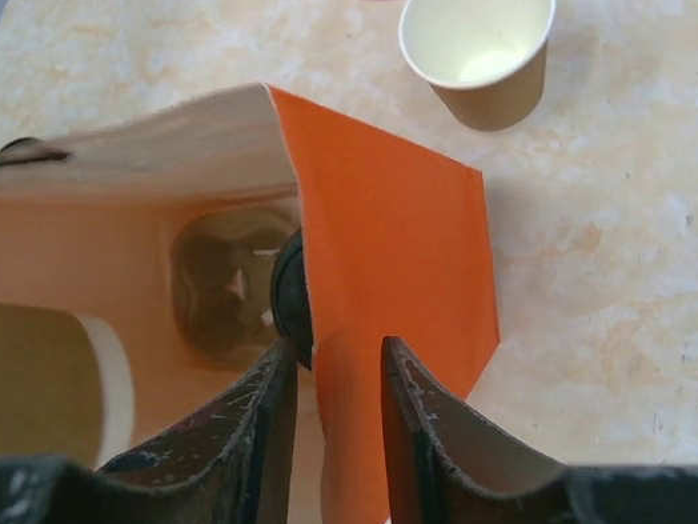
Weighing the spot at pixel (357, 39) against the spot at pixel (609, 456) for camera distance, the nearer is the spot at pixel (609, 456).
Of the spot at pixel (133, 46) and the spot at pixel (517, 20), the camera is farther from the spot at pixel (133, 46).
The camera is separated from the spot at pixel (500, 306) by 0.373 meters.
